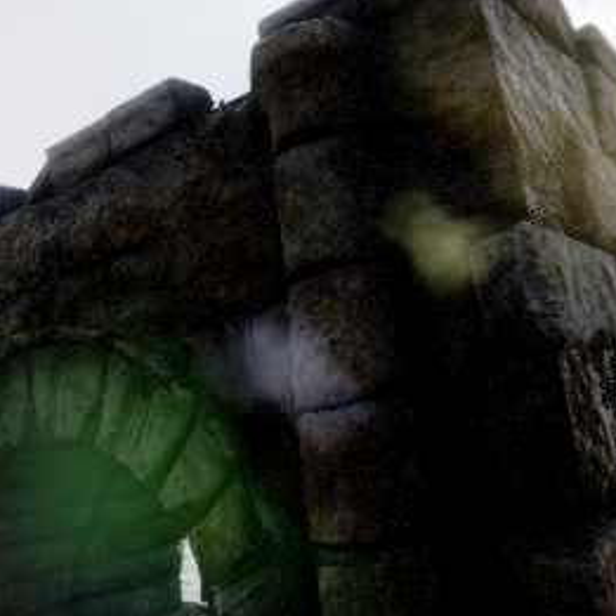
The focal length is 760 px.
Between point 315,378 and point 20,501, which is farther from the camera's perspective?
point 20,501

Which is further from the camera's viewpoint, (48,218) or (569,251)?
(48,218)

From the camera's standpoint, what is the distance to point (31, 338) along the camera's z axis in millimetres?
5371

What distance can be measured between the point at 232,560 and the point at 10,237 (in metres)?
3.13

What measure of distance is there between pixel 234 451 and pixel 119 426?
1.10 meters

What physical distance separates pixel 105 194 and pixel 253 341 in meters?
1.69

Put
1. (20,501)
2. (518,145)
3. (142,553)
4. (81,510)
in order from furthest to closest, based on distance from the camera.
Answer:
(142,553), (81,510), (20,501), (518,145)

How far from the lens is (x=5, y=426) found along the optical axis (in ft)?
18.7

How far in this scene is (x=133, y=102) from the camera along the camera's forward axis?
4894 mm

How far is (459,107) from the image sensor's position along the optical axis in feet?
11.1

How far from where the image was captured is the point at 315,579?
12.5 ft

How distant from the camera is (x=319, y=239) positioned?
139 inches

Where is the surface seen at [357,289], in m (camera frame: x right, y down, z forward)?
(0.24, -0.09, 3.45)

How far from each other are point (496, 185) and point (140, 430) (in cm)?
267

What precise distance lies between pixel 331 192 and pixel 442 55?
83cm

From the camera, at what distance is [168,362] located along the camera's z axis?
4.60 m

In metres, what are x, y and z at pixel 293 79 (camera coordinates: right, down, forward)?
(-0.05, -1.12, 3.67)

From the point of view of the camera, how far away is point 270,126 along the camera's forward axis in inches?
156

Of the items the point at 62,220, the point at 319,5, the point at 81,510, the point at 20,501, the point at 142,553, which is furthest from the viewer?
the point at 142,553

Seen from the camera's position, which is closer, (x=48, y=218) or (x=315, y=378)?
(x=315, y=378)

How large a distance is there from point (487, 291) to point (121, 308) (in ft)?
8.59

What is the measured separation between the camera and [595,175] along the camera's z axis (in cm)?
392

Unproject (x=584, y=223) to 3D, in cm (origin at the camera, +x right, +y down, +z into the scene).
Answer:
(141, -44, 371)
